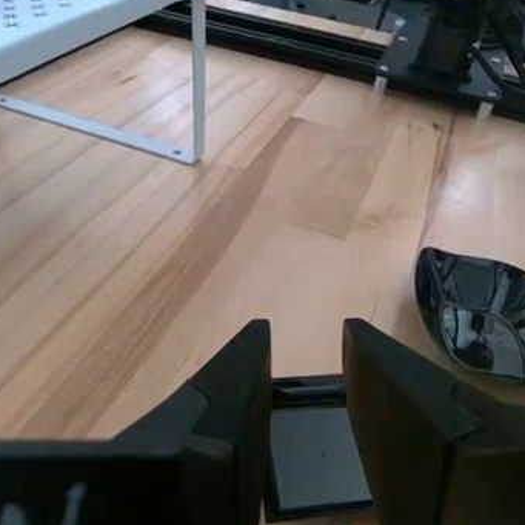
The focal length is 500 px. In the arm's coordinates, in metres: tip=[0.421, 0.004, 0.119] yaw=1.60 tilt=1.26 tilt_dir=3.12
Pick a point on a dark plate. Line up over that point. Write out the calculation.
Dark plate: at (501, 324)
Going straight down, the gripper lands: below the picture
Error right in the picture ≈ 0.123 m
Error up in the picture ≈ 0.104 m
Picture right, in the arm's axes = (cos(yaw), sin(yaw)) = (cos(1.60), sin(1.60)) = (-0.029, 1.000)
Picture up, in the arm's axes = (-sin(yaw), cos(yaw)) = (-1.000, -0.029)
Move = error right × picture right + error up × picture up = 0.123 × (-0.029, 1.000) + 0.104 × (-1.000, -0.029) = (-0.108, 0.120) m
Goal = tip + move = (0.421, 0.004) + (-0.108, 0.120) = (0.313, 0.124) m
Distance to move = √((-0.108)² + 0.120²) = 0.161 m
Lined up already (within 0.02 m)? 0.161 ≥ 0.02, so no
